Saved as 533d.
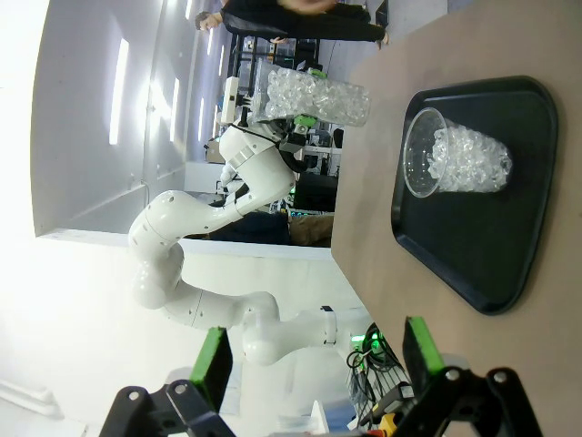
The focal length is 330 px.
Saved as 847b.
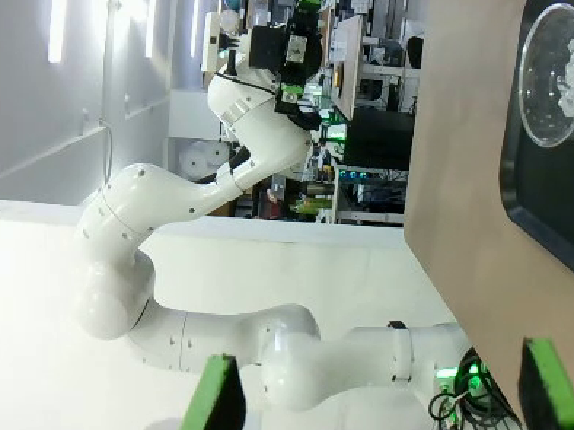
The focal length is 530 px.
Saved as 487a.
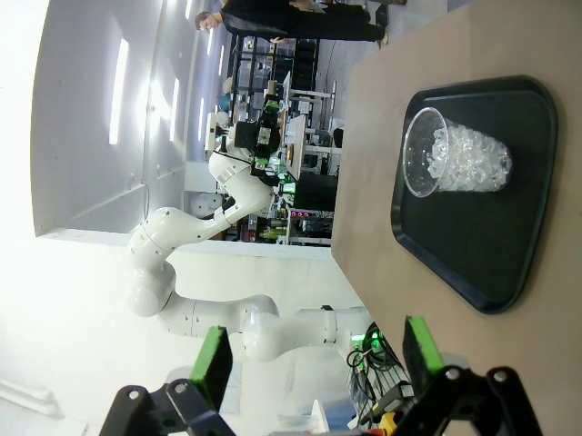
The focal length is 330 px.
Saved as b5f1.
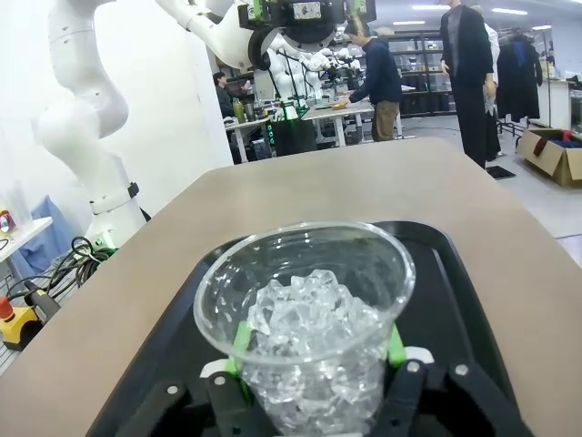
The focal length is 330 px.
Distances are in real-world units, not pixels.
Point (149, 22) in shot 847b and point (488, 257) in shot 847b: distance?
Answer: The vector from point (149, 22) in shot 847b to point (488, 257) in shot 847b has a length of 472.4 cm.
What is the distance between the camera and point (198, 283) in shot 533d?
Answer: The distance from the camera to point (198, 283) in shot 533d is 190.7 cm.
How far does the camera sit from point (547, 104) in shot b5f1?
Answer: The estimated depth of point (547, 104) in shot b5f1 from the camera is 312.7 cm.
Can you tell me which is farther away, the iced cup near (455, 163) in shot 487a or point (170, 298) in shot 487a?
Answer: As for the iced cup near (455, 163) in shot 487a and point (170, 298) in shot 487a, the farther away is point (170, 298) in shot 487a.
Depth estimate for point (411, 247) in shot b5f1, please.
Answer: The z-distance from the camera to point (411, 247) in shot b5f1 is 31.4 cm.
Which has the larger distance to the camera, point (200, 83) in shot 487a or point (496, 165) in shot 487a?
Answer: Between point (200, 83) in shot 487a and point (496, 165) in shot 487a, the greater distance from the camera belongs to point (200, 83) in shot 487a.
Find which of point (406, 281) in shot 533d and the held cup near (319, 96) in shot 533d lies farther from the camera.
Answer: Comparing how far point (406, 281) in shot 533d and the held cup near (319, 96) in shot 533d are from the camera, the farther is point (406, 281) in shot 533d.
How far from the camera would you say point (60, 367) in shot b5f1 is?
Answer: The estimated depth of point (60, 367) in shot b5f1 from the camera is 24.3 cm.
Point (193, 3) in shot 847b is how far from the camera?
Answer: The depth of point (193, 3) in shot 847b is 544.8 cm.
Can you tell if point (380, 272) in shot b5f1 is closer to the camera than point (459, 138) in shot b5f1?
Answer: Yep
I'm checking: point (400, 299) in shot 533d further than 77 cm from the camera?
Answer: Nope
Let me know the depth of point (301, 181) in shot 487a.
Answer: Measured from the camera, point (301, 181) in shot 487a is 343.0 cm away.
